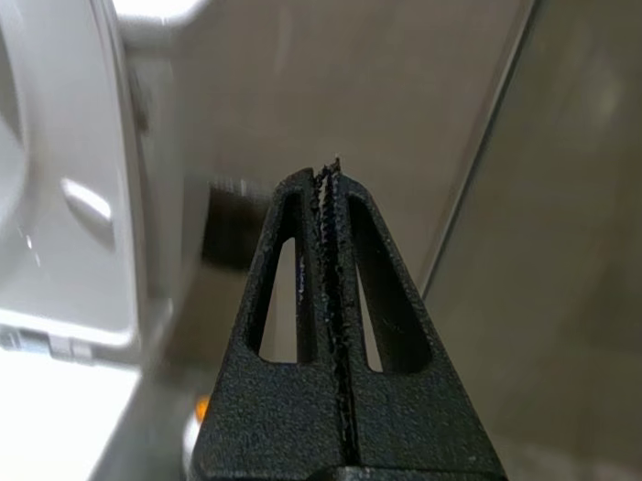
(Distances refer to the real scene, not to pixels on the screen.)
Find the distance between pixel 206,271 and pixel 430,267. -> 0.330 meters
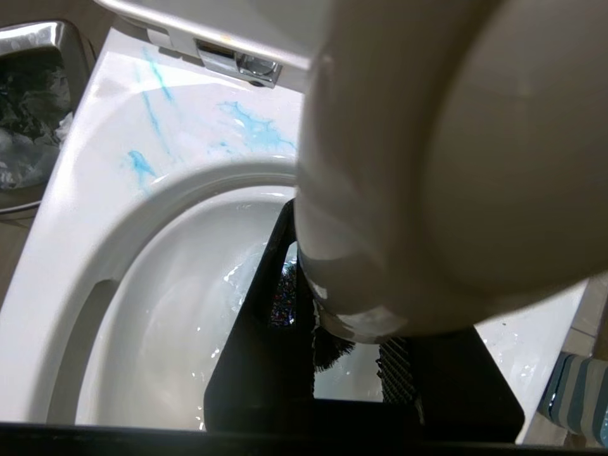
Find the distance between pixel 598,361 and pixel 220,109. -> 0.572 meters
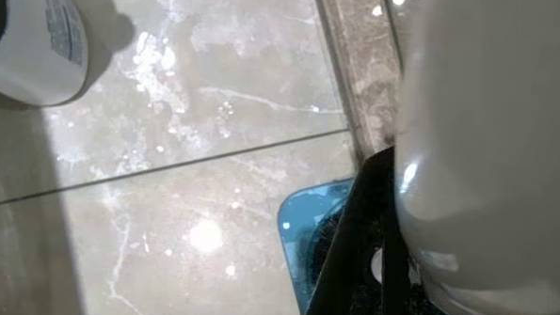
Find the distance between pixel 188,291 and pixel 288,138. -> 0.140 meters
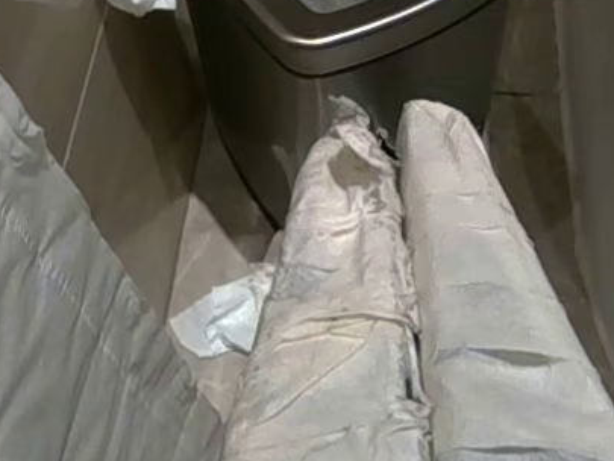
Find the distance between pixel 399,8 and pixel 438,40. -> 0.040 meters
